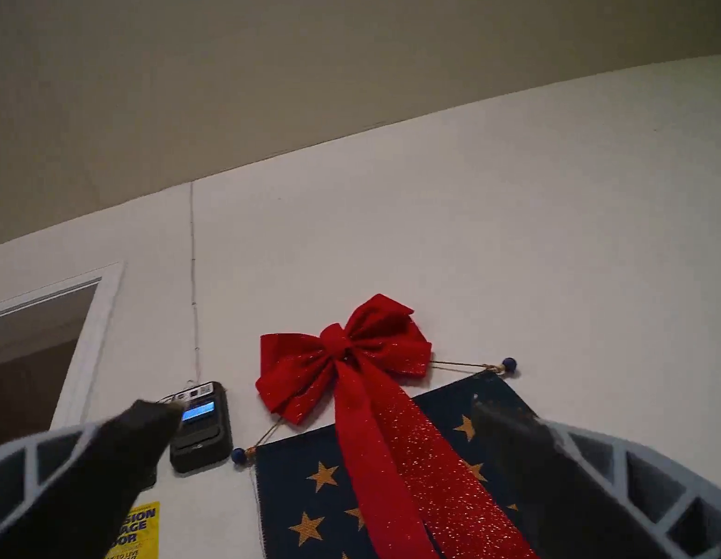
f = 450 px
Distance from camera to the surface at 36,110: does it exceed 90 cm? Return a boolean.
True

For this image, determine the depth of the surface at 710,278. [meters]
0.683 m

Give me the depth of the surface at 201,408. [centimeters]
60.3 cm

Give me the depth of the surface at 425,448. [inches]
19.0 in

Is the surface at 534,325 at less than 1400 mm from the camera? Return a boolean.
True

